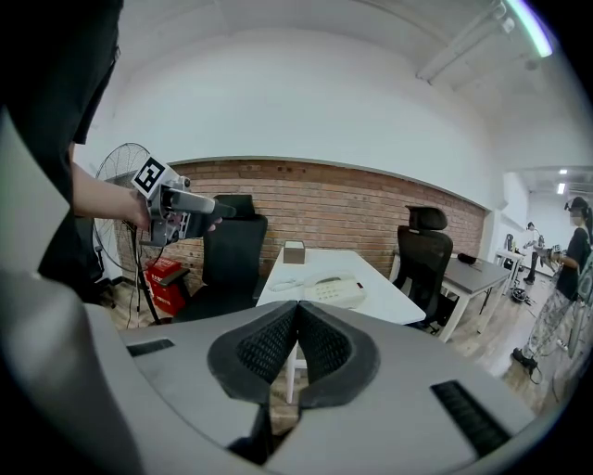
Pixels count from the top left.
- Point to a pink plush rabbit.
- No pink plush rabbit visible
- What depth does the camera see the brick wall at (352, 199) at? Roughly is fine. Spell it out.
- One thousand one hundred forty millimetres
